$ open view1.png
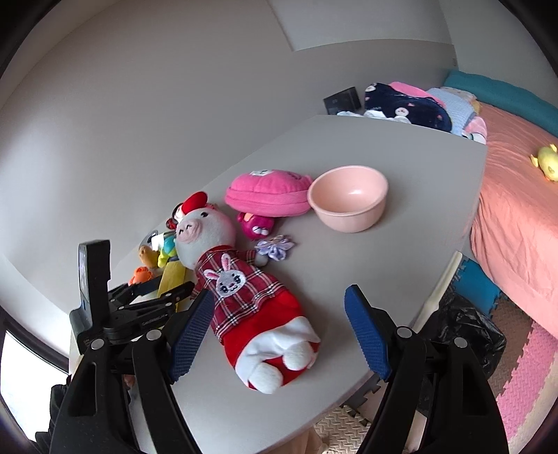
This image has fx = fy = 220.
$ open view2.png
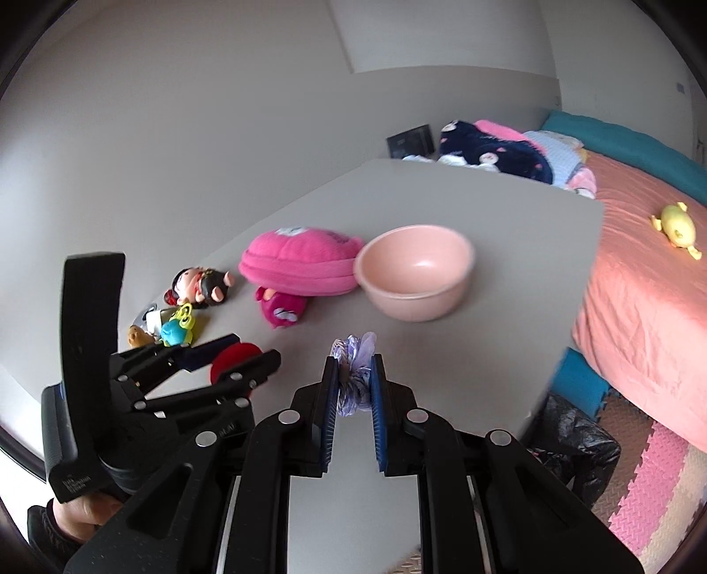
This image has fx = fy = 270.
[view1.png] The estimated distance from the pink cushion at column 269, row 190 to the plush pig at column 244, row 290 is 11 cm.
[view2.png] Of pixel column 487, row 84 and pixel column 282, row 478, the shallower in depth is pixel column 282, row 478.
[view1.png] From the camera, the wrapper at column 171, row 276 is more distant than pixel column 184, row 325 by 19 cm.
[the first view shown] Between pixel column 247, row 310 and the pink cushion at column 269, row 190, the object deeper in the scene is the pink cushion at column 269, row 190.
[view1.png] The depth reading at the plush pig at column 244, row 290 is 21 cm.
